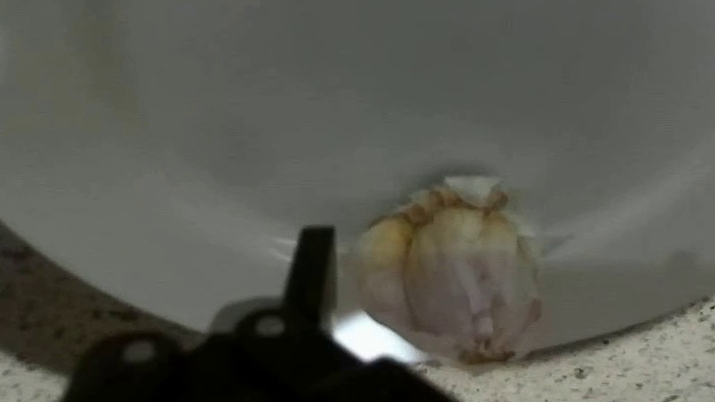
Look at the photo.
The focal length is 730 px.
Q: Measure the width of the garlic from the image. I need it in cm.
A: Looks like 4.5 centimeters.
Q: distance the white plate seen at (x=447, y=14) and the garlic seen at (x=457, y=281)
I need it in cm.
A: They're about 6.6 centimeters apart.
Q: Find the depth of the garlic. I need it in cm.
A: Estimated at 17.9 centimeters.
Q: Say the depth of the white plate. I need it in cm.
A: That's 15.1 centimeters.
